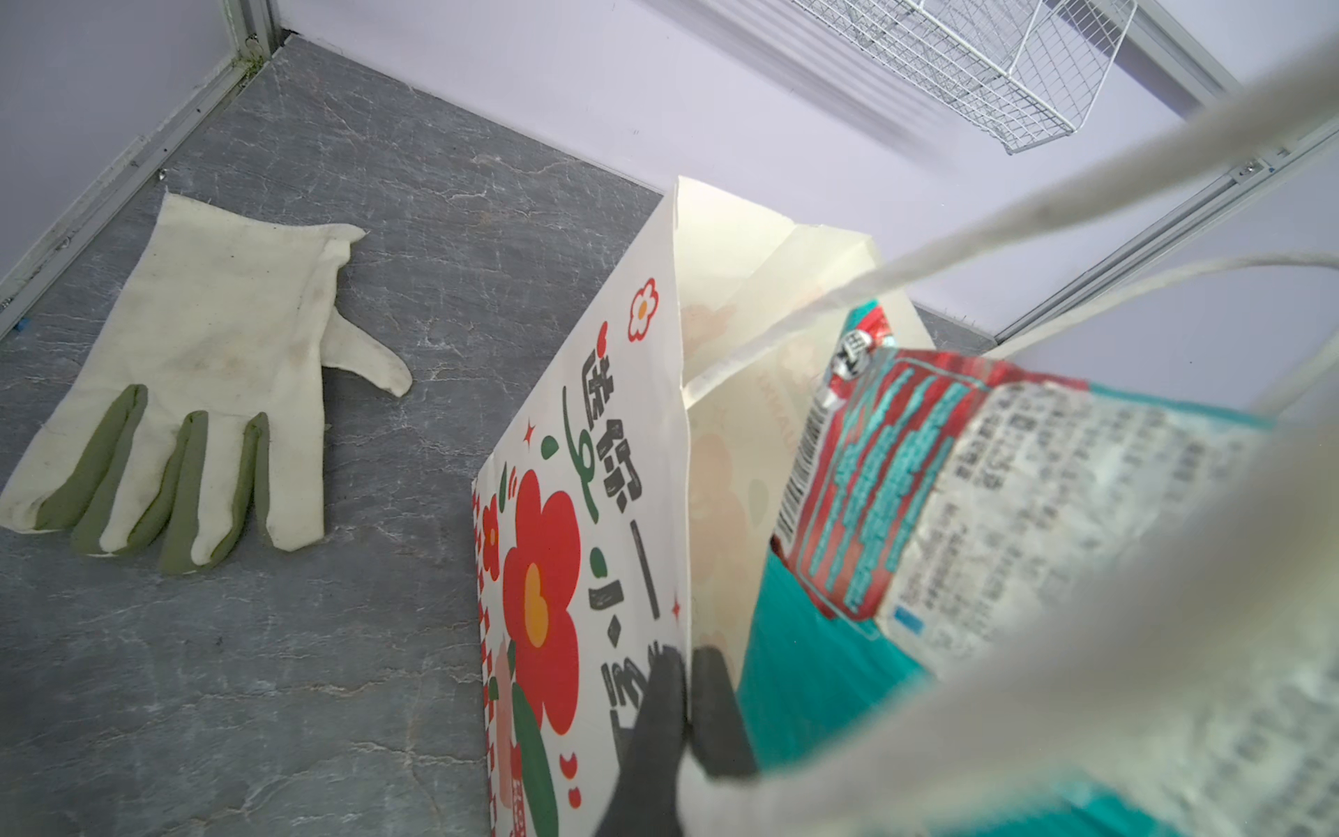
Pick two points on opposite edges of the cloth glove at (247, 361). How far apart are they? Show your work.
Real span ≈ 24.2 cm
Edges: (145, 546), (324, 225)
Span in pixels = sqrt((324 - 145)^2 + (546 - 225)^2) = 368 px
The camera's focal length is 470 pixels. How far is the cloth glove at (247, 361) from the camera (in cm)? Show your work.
Depth = focal length * real span / span in pixels = 470 * 24.2 / 368 = 30.9 cm
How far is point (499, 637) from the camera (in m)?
0.234
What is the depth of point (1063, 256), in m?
0.786
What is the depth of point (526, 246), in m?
0.488
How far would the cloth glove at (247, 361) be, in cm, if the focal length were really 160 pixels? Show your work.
Depth = focal length * real span / span in pixels = 160 * 24.2 / 368 = 10.5 cm
